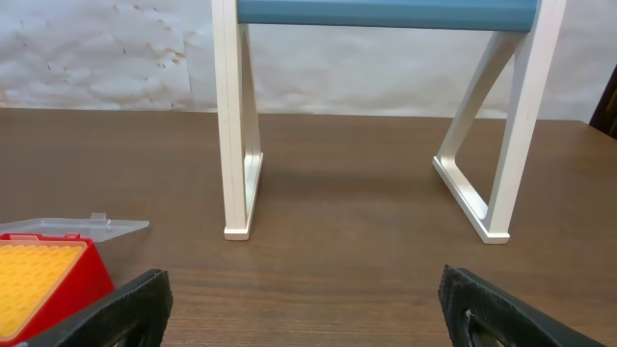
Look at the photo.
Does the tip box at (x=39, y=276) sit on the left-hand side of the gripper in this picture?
Yes
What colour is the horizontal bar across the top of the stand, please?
Blue
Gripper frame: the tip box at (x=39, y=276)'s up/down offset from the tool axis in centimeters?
The up/down move of the end effector in its own frame that lines it up with the tip box at (x=39, y=276) is 10.6 centimetres down.
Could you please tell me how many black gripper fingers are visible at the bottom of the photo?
Two fingers
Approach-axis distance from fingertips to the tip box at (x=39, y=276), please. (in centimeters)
Depth-wise, along the approach, the tip box at (x=39, y=276) lies in front of the fingers by 9.5 centimetres.
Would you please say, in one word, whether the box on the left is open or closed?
Open
